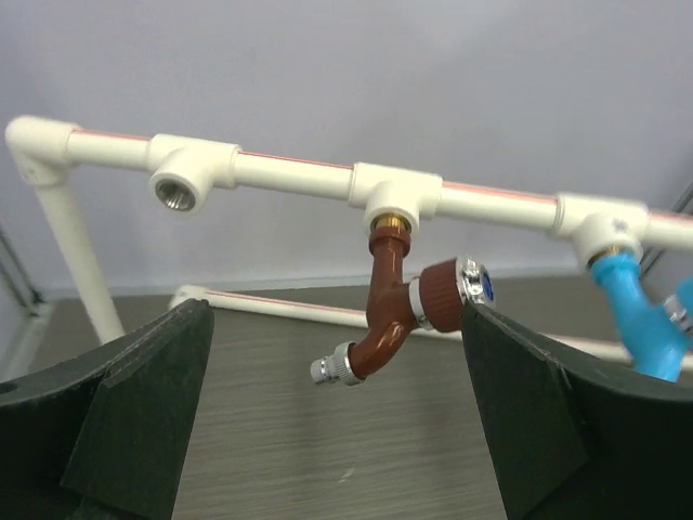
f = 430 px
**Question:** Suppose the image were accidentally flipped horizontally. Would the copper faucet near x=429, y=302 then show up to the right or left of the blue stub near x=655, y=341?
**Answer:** right

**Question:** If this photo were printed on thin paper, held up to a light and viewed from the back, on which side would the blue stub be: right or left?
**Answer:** left

